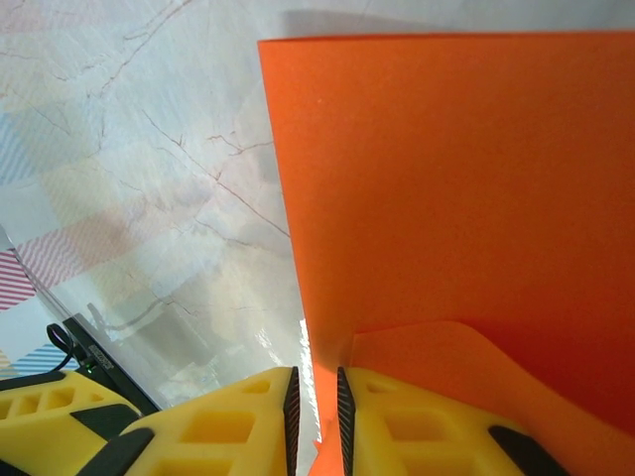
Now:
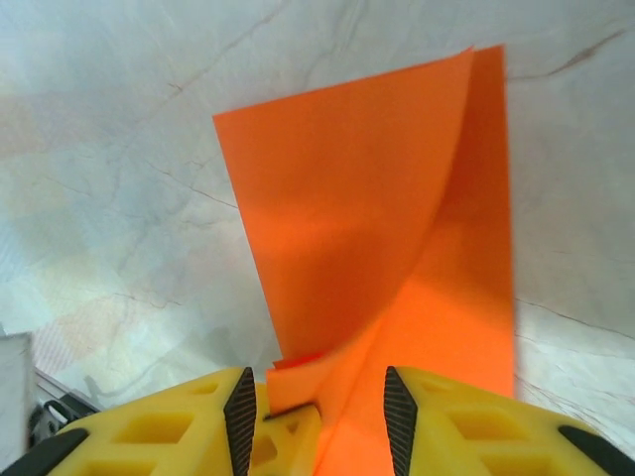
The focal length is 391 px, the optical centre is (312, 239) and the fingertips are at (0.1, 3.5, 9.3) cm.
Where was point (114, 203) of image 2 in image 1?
[101, 158]
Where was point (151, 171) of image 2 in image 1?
[151, 129]
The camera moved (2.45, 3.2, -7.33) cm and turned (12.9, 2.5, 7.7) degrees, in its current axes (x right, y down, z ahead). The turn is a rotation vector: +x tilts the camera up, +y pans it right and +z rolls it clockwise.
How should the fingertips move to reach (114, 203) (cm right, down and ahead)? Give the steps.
In image 1: (101, 158)
Lens distortion: small
With the camera's turn undone = (101, 158) rotated by (-12.9, -2.5, -7.7) degrees = (78, 276)
Disparity in y = 276 - 203 = 73 px
Pixels from centre = 276 - 239 = 37 px
Depth = (focal length * move down - pixels from centre * move ahead) / disparity = (391 * 3.2 - 37 * (-7.33)) / 73 = (1251.2 - (-271.21)) / 73 = 1522.41 / 73 = 20.9 cm
Right of the camera = (x - centre x) * depth / focal length = (114 - 312) * 20.9 / 391 = -10.6 cm
Down from the camera = (y - centre y) * depth / focal length = (203 - 239) * 20.9 / 391 = -1.9 cm
Offset = (right, down, depth) - fingertips = (-10.6, -1.9, 20.9) - (0.1, 3.5, 9.3) = (-10.7, -5.4, 11.6) cm
Between the fingers? no
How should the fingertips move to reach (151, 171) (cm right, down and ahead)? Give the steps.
In image 1: (151, 129)
Lens distortion: small
With the camera's turn undone = (151, 129) rotated by (-12.9, -2.5, -7.7) degrees = (129, 241)
Disparity in y = 241 - 171 = 70 px
Pixels from centre = 241 - 239 = 2 px
Depth = (focal length * move down - pixels from centre * move ahead) / disparity = (391 * 3.2 - 2 * (-7.33)) / 70 = (1251.2 - (-14.66)) / 70 = 1265.86 / 70 = 18.1 cm
Right of the camera = (x - centre x) * depth / focal length = (151 - 312) * 18.1 / 391 = -7.5 cm
Down from the camera = (y - centre y) * depth / focal length = (171 - 239) * 18.1 / 391 = -3.1 cm
Offset = (right, down, depth) - fingertips = (-7.5, -3.1, 18.1) - (0.1, 3.5, 9.3) = (-7.6, -6.6, 8.8) cm
Between the fingers? no
